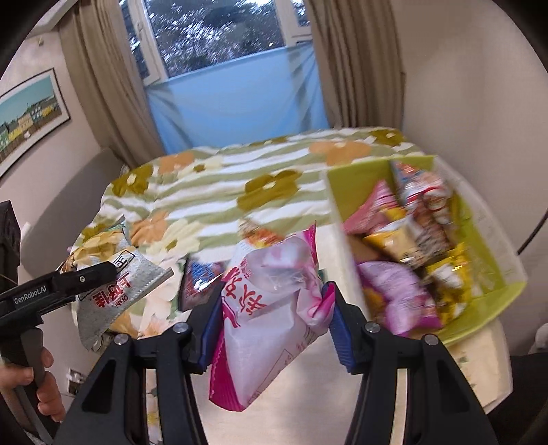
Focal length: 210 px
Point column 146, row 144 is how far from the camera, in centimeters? 121.7
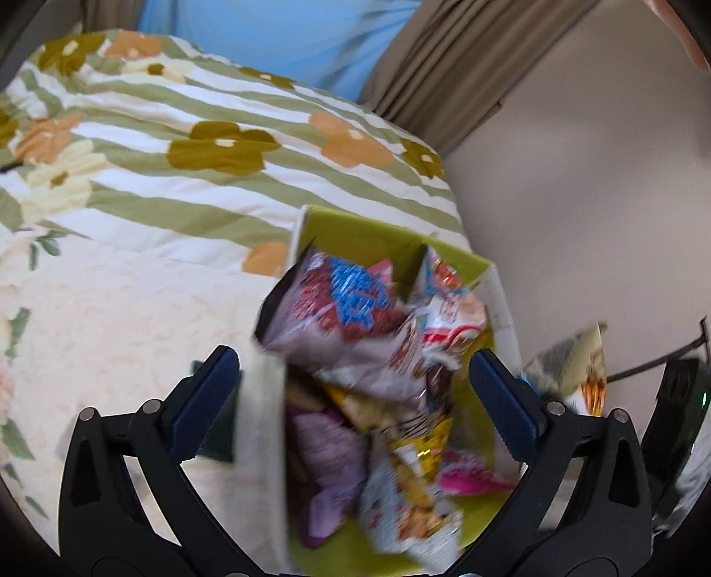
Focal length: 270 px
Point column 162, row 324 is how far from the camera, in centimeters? 23.2
